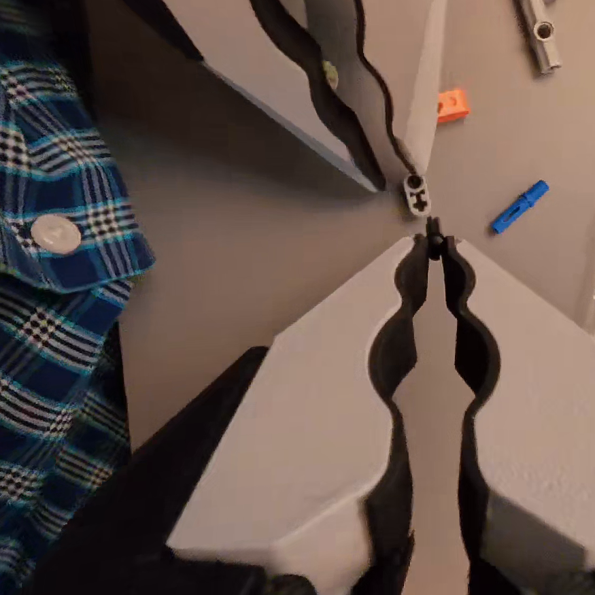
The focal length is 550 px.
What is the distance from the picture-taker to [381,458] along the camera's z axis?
7.4 centimetres

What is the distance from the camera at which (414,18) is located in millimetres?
128

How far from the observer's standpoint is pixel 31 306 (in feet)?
0.52

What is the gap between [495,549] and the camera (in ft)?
0.23

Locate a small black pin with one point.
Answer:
(433, 239)

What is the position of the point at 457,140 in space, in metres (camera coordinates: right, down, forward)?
(0.058, -0.055, 0.183)

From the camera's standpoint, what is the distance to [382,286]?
0.357 ft

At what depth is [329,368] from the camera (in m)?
0.09

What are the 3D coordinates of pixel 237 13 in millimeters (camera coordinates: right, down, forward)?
(-11, -67, 136)

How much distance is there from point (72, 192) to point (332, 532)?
0.397 ft

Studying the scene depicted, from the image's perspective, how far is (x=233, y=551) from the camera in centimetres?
6.7

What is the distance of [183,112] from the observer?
20.2 centimetres

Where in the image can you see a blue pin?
(519, 206)
